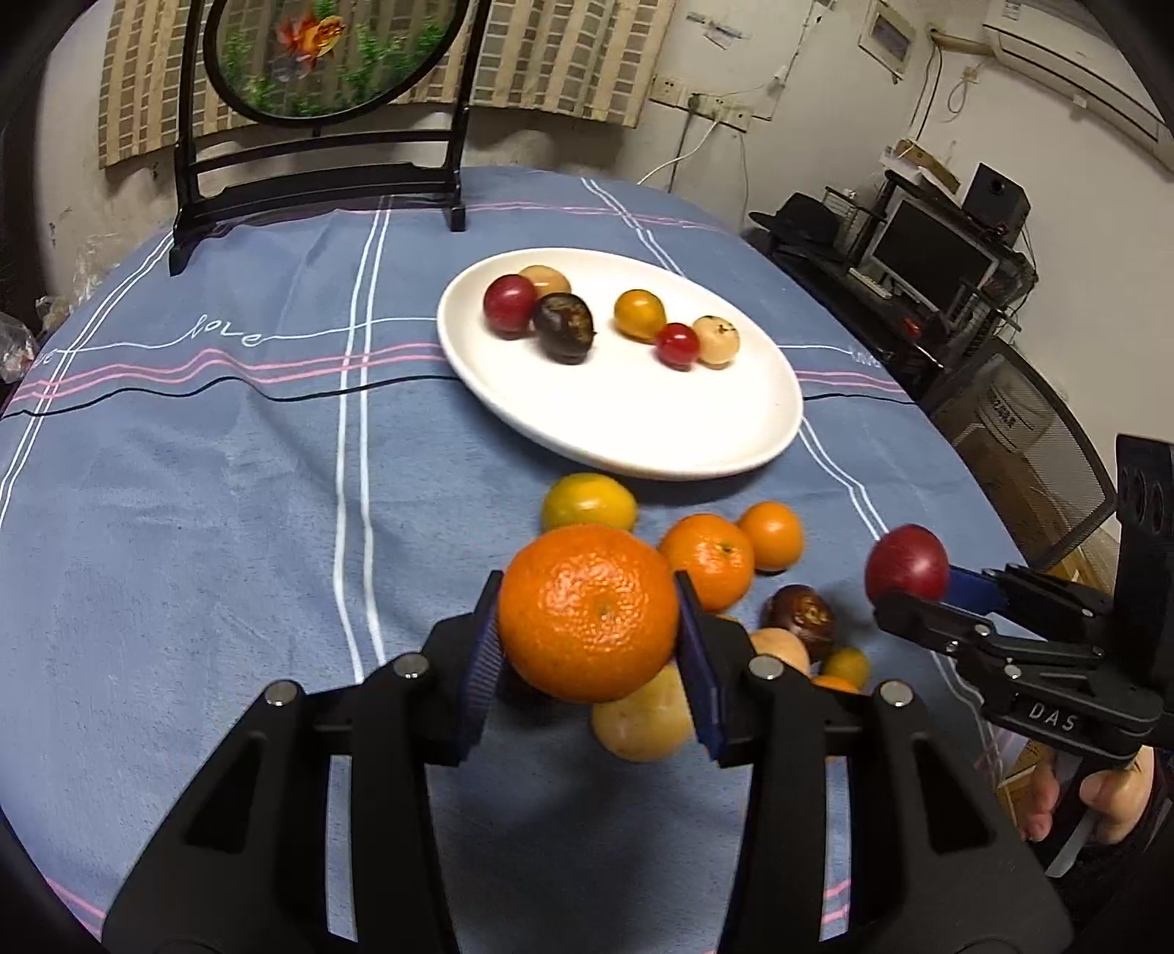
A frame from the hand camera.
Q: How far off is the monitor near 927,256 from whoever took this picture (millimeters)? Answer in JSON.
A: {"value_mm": 1034}
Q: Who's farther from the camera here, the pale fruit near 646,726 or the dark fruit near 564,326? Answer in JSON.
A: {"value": "dark fruit"}
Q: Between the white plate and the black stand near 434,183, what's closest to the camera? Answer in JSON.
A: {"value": "white plate"}
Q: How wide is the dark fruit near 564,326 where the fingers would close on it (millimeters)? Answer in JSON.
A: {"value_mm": 38}
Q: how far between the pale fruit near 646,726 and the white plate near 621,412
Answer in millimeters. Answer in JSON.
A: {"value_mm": 188}
